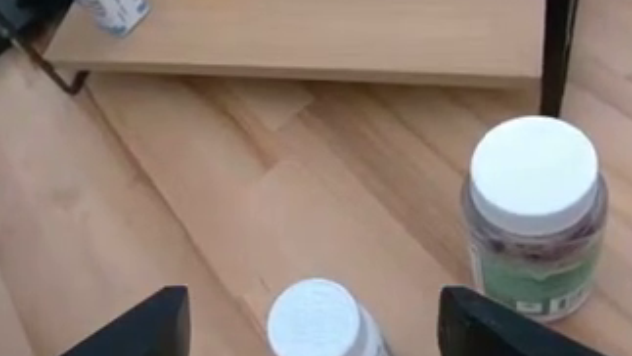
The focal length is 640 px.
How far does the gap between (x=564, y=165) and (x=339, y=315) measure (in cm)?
11.3

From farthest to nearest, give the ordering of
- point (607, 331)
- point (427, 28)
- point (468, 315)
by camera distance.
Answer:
point (427, 28), point (607, 331), point (468, 315)

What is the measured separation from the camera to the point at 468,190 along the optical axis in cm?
29.0

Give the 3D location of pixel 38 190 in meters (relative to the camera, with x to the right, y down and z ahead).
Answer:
(-0.231, 0.010, 0.511)

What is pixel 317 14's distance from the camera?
1.503 feet

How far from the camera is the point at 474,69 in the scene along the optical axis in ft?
1.296

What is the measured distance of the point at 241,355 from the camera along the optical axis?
38.7 cm

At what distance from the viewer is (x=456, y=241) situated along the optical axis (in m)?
0.389

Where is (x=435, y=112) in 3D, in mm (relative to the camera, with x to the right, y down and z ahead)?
(80, -44, 442)

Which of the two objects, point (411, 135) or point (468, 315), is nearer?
point (468, 315)

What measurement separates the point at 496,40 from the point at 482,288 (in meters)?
0.156

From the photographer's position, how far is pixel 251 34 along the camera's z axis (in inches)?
18.37

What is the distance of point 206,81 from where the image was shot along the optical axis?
0.522 meters

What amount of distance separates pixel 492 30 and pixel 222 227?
0.217m

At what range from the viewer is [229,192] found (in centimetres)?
45.4

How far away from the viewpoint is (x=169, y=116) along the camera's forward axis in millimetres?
512

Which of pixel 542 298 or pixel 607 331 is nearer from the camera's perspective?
pixel 542 298

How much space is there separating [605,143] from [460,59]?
9.9 centimetres

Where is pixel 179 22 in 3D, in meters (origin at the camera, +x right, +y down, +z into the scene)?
(-0.108, -0.122, 0.498)

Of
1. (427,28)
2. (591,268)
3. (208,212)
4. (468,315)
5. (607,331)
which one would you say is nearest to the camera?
(468,315)

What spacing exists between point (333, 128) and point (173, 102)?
0.145 meters

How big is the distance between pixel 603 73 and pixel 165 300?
1.293ft

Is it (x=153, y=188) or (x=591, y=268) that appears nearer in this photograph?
(x=591, y=268)
